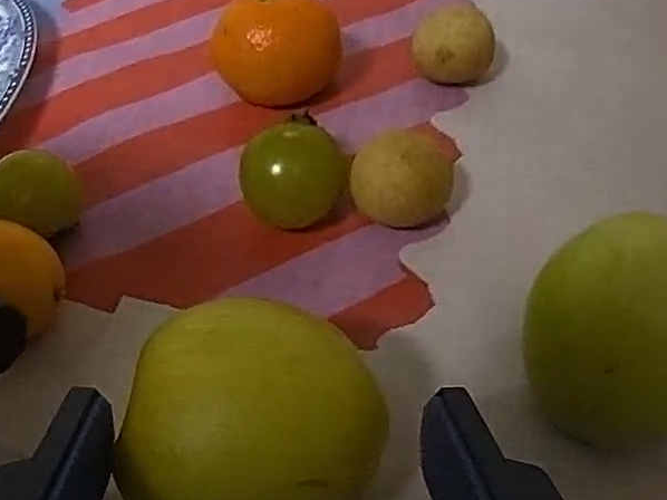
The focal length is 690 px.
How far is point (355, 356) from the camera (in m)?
0.117
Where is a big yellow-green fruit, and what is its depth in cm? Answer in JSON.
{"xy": [253, 433], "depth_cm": 10.2}
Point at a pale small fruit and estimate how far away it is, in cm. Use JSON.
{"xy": [402, 181], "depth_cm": 17.3}
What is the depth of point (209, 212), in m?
0.197
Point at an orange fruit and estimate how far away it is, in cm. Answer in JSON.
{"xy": [278, 40], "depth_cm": 20.8}
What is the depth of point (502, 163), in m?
0.198
